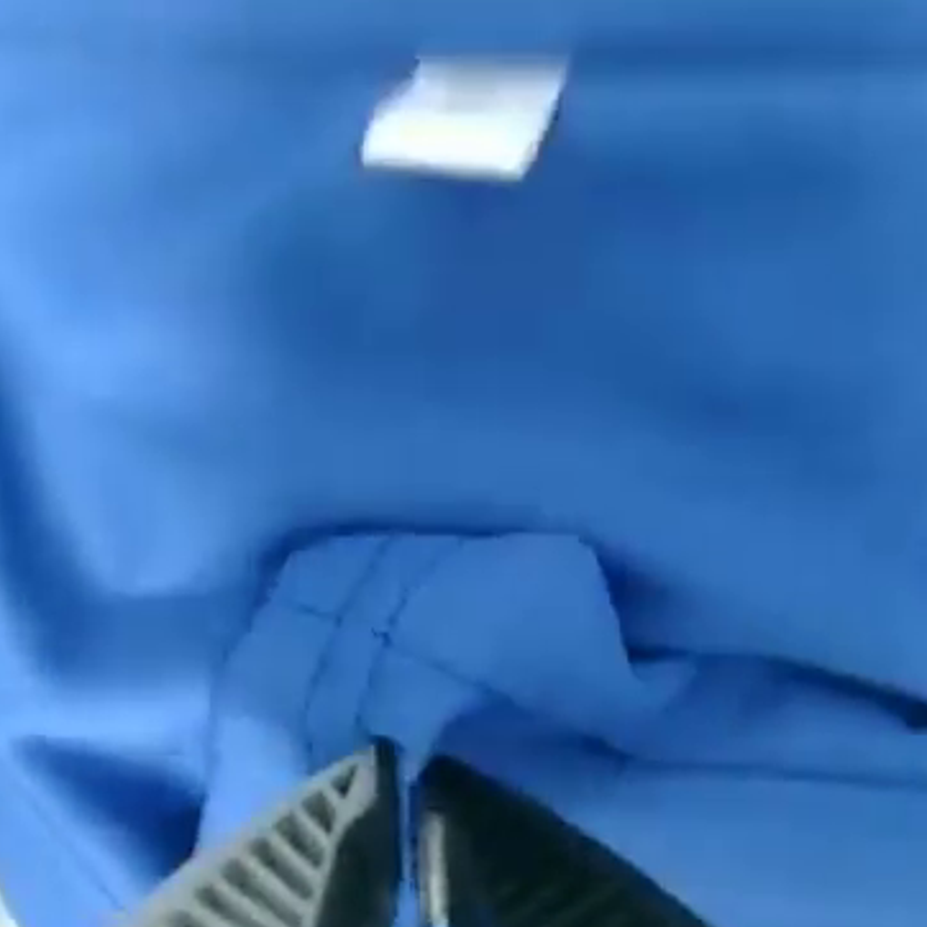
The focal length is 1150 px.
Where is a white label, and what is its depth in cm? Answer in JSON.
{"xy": [467, 111], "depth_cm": 10.7}
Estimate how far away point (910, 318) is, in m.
0.12
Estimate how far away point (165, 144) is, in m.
0.11
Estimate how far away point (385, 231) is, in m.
0.11
